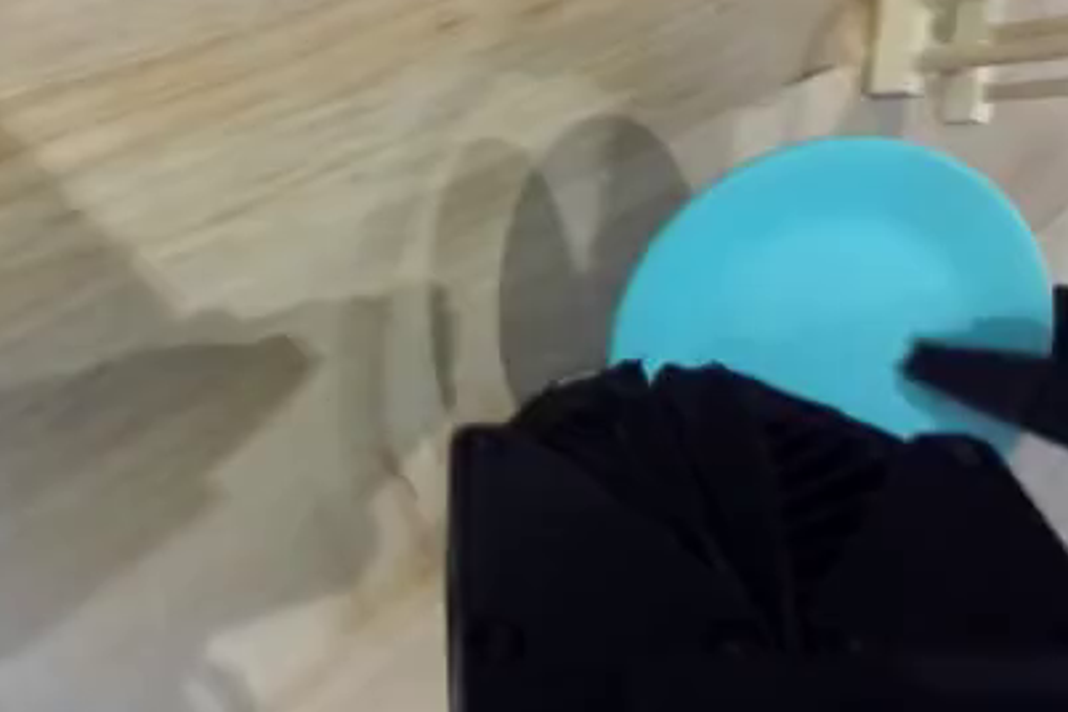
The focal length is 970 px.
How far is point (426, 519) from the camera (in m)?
0.274
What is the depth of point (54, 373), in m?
0.205
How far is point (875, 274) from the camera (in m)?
0.244
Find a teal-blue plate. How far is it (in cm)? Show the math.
Location: (851, 251)
Edges: (664, 226), (1049, 327)
Size in pixels = sqrt((1049 - 664)^2 + (327 - 226)^2) = 398 px
Real size: about 10.3 cm
Depth = focal length * real size / size in pixels = 970 * 10.3 / 398 = 25.1 cm
